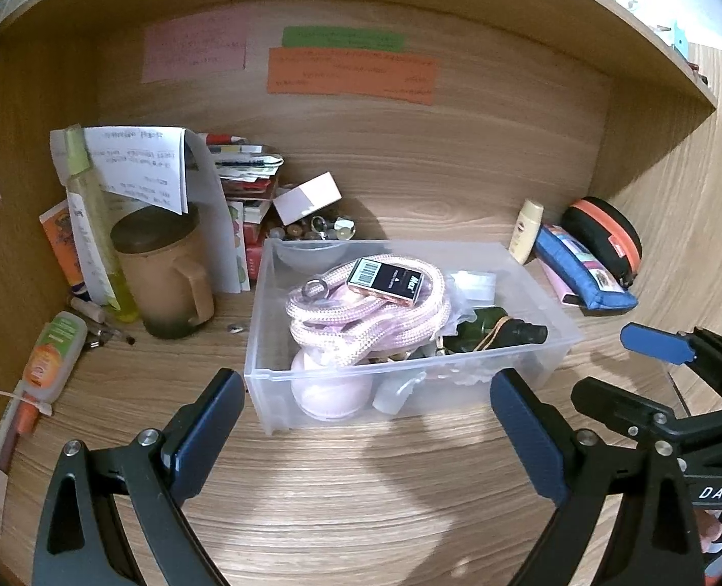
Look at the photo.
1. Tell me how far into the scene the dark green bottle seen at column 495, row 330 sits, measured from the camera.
In this image, the depth of the dark green bottle seen at column 495, row 330 is roughly 8.6 inches.
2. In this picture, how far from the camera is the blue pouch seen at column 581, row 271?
Along the camera's viewing axis, the blue pouch seen at column 581, row 271 is 13.1 inches out.
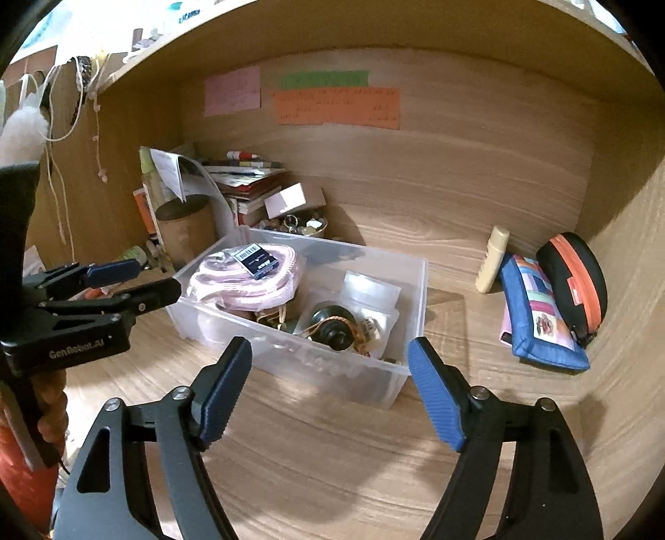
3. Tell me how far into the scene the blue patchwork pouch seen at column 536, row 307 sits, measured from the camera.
In this image, the depth of the blue patchwork pouch seen at column 536, row 307 is roughly 8.6 inches.
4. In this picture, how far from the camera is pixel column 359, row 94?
Along the camera's viewing axis, pixel column 359, row 94 is 12.1 inches out.
